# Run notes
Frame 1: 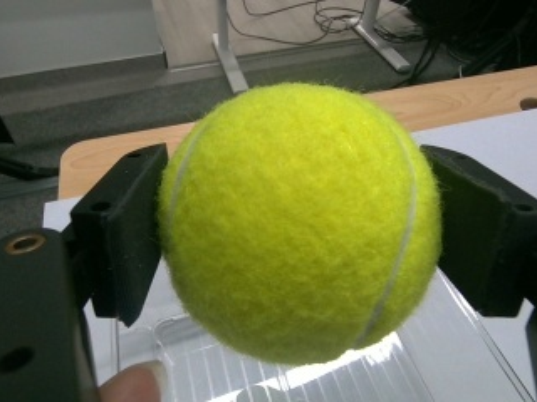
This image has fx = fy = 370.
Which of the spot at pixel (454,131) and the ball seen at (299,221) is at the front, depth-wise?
The ball seen at (299,221)
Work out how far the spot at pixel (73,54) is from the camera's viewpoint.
Roughly 1662 millimeters
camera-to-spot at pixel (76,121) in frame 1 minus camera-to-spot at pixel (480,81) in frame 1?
Roughly 1017 millimeters
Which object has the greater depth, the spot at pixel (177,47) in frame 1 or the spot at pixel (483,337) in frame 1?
The spot at pixel (177,47) in frame 1
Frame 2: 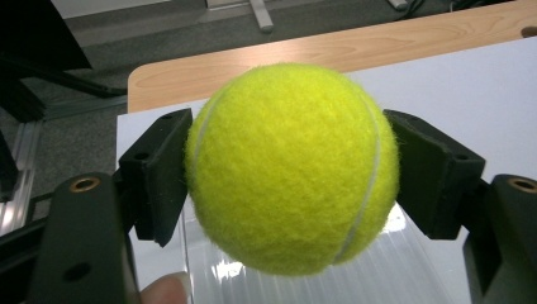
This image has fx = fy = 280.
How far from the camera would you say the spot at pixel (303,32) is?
Roughly 1520 millimeters
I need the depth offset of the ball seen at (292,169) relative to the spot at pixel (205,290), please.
Roughly -132 millimeters
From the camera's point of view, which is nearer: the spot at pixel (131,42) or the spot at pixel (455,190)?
The spot at pixel (455,190)
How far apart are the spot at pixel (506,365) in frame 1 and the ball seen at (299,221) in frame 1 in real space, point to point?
Roughly 241 millimeters
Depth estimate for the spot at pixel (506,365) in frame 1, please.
Roughly 224 millimeters
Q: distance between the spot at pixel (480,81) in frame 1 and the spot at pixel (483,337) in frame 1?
Roughly 387 millimeters
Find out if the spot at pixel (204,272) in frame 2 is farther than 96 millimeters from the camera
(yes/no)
Yes
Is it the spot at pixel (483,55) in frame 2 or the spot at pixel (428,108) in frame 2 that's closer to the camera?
The spot at pixel (428,108) in frame 2
